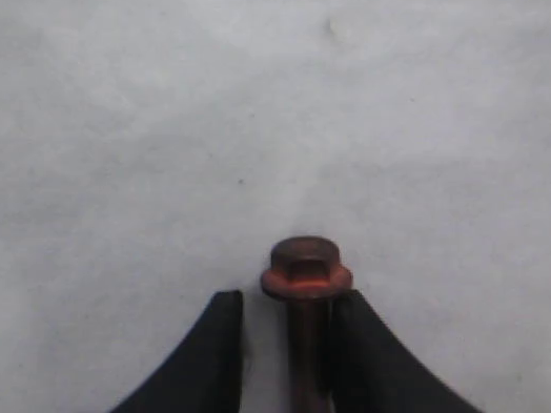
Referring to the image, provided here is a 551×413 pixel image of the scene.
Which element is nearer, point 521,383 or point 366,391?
point 366,391

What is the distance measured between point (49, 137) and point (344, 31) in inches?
3.08

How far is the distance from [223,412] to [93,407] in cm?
7.1

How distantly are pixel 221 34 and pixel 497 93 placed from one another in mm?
71

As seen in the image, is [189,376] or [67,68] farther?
[67,68]

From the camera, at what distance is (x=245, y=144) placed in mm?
131

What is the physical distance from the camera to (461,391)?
14.5 centimetres

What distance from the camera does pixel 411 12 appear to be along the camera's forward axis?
0.12m

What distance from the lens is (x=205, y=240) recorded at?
0.14 meters

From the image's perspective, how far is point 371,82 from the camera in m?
0.13

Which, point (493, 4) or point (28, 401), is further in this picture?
point (28, 401)

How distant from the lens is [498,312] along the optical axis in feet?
0.46

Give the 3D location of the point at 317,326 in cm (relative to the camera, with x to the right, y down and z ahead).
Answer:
(0.9, 2.7, 11.8)

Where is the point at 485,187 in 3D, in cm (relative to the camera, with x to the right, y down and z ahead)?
(5.5, -0.5, 13.3)

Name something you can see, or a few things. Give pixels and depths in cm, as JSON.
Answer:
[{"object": "rusty flange-head steel bolt", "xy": [306, 263], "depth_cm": 11.7}]

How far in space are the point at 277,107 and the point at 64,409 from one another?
9.9 cm

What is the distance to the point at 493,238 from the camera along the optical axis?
13.6 cm

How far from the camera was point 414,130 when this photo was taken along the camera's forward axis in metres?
0.13
